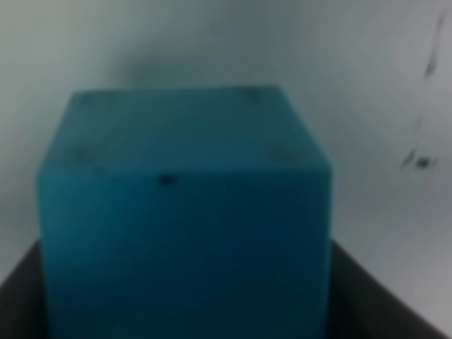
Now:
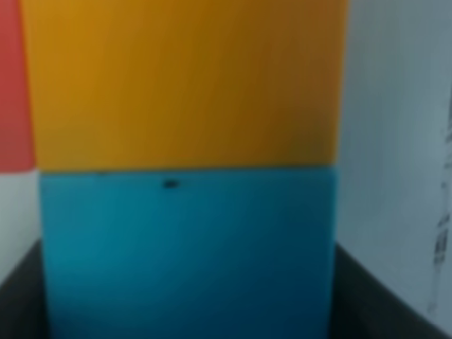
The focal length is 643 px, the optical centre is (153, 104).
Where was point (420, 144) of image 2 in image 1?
out of view
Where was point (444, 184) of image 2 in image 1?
out of view
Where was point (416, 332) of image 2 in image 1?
on the gripper
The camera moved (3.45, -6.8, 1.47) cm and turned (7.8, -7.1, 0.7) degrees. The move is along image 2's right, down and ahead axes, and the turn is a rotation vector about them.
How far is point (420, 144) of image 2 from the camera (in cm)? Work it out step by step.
In image 1: out of view, so can't triangulate
Estimated depth ~ 12.2 cm
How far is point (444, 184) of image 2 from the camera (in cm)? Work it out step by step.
In image 1: out of view, so can't triangulate
Estimated depth ~ 12.4 cm
